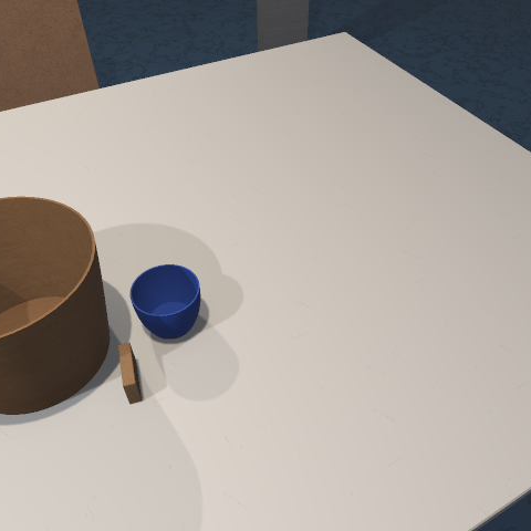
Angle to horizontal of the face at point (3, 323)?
approximately 0°
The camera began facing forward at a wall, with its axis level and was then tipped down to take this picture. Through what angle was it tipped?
approximately 46°
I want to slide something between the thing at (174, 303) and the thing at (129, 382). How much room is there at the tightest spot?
approximately 3.4 centimeters
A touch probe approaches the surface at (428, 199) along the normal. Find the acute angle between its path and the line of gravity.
approximately 0°
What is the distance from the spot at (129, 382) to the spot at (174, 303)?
approximately 16.5 centimeters
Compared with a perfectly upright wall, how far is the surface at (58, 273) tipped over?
approximately 8°
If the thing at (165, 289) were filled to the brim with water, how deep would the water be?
approximately 6.6 centimeters
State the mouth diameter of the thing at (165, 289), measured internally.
approximately 9.0 centimeters
